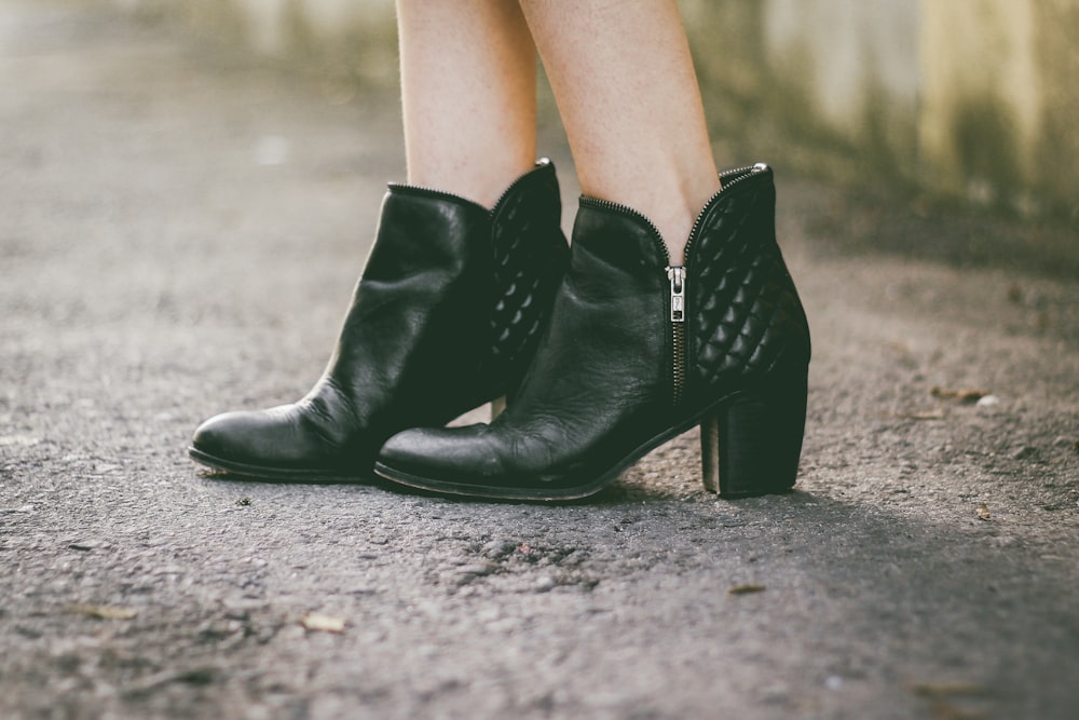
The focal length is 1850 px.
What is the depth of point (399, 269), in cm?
110.7
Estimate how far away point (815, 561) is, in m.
0.964
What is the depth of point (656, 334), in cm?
105.3
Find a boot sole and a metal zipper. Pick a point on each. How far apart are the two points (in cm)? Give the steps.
Boot sole: pixel (591, 484), depth ≈ 105.6 cm
Metal zipper: pixel (680, 271), depth ≈ 104.9 cm
Gap across the image ≈ 13.1 cm
Depth gap = 105.6 - 104.9 = 0.7 cm
Total distance = sqrt(gap across the image^2 + depth gap^2) = sqrt(13.1^2 + 0.7^2) = 13.1 cm
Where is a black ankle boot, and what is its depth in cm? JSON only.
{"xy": [644, 363], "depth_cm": 105.4}
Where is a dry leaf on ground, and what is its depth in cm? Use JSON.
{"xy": [104, 611], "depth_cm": 92.6}
